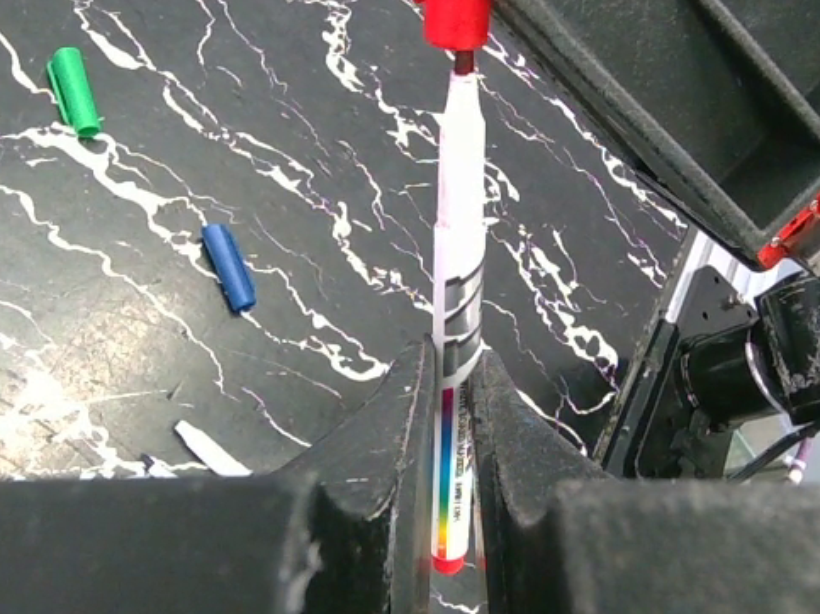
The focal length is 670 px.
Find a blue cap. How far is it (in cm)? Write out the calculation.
Pixel: (233, 277)
Endpoints: (212, 224), (247, 309)
Size in pixels = √((247 - 212)² + (309 - 224)²) = 92 px
Actual size ≈ 4.3 cm
Depth = focal length × actual size / size in pixels = 670 × 4.3 / 92 = 31.3 cm
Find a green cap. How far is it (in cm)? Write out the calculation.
Pixel: (78, 112)
Endpoints: (60, 50), (85, 136)
Size in pixels = √((85 - 60)² + (136 - 50)²) = 90 px
Actual size ≈ 4.2 cm
Depth = focal length × actual size / size in pixels = 670 × 4.2 / 90 = 31.3 cm
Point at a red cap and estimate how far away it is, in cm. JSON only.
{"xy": [457, 5], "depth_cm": 10.5}
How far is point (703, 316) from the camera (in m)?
0.489
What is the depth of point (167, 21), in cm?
34.8
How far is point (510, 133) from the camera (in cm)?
46.0
